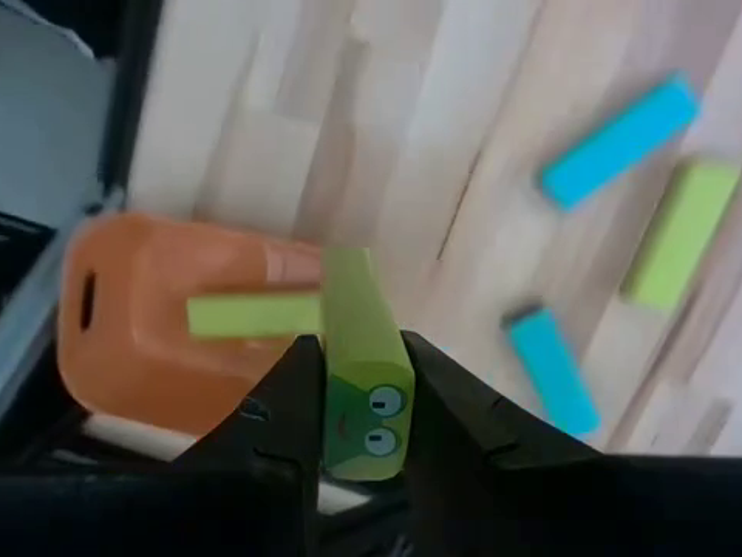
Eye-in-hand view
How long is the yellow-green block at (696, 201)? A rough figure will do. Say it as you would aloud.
Seven centimetres.
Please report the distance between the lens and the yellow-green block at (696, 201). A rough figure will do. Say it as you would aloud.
Twenty-four centimetres.
